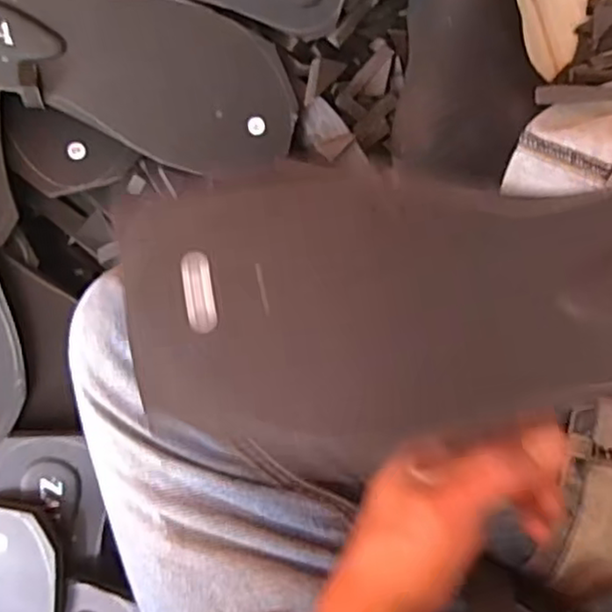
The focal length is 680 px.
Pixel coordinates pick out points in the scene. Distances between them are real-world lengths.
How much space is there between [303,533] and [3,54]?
1.060 ft

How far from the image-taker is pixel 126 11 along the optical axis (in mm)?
408

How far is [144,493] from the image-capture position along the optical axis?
0.384 m

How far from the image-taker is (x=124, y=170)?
0.462 metres

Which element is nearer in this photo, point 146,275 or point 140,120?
point 146,275

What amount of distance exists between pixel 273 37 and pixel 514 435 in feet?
0.983

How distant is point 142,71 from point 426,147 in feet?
0.613

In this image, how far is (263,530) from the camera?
0.373 m

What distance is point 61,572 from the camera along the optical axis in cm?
46.9

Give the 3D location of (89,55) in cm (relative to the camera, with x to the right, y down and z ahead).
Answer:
(-13.2, -15.4, 41.2)

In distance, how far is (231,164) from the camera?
454 mm

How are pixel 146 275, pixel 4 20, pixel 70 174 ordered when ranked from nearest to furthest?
pixel 146 275 → pixel 4 20 → pixel 70 174

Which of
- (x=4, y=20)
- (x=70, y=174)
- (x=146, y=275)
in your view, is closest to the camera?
(x=146, y=275)

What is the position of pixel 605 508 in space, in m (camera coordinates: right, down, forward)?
(0.180, 0.121, 0.408)

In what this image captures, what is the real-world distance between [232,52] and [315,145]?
8.1 centimetres

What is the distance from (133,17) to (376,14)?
0.548 ft

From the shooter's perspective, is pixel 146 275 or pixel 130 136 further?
pixel 130 136

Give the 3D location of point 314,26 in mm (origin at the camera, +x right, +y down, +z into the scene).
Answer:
(6, -184, 431)

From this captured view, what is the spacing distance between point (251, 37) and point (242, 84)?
3.1 centimetres

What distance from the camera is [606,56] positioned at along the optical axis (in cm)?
45.1

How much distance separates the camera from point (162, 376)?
9.91 inches

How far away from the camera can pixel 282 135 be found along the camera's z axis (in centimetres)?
45.0

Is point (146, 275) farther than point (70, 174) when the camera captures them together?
No
